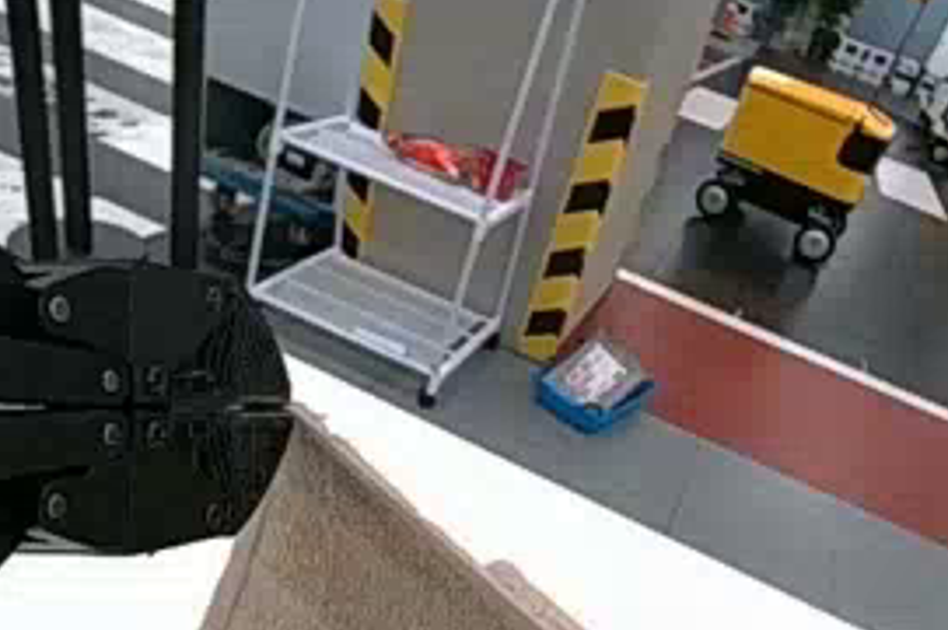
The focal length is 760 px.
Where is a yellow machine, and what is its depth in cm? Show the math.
Pixel: (806, 138)
Endpoints: (727, 134), (861, 196)
Span in pixels = √((861 - 727)² + (196 - 134)²) = 148 px
Real span ≈ 69.4 cm
Depth = focal length × real span / span in pixels = 760 × 69.4 / 148 = 356.4 cm
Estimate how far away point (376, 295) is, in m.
2.114
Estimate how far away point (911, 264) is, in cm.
437.2
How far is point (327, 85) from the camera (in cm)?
202.6
